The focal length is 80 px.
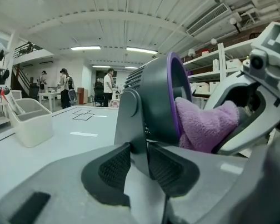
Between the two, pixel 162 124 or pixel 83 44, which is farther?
pixel 83 44

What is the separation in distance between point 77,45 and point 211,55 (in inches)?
192.43

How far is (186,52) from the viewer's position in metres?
2.712

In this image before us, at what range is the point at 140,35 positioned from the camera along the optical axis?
7.364ft

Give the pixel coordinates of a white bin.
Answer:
[31,119]

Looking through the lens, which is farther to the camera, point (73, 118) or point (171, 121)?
point (73, 118)

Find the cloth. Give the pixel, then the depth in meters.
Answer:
(206,125), 0.076 meters

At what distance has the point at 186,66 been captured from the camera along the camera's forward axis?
2238 millimetres

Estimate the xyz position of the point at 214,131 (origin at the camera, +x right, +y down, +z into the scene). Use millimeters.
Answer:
(78, 23, 72)

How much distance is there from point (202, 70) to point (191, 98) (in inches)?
115.95

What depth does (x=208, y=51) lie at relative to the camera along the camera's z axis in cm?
137.2

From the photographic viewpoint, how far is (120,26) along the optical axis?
1748 mm

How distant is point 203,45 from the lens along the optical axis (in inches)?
69.85

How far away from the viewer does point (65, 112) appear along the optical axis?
357mm

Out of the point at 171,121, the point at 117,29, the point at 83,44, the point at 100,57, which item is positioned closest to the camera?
the point at 171,121

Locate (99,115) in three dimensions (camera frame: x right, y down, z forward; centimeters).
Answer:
(-20.2, 1.9, 39.5)

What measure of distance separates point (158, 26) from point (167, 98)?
8.683ft

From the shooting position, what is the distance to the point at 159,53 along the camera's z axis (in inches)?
138.69

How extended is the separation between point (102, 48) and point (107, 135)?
445.6 centimetres
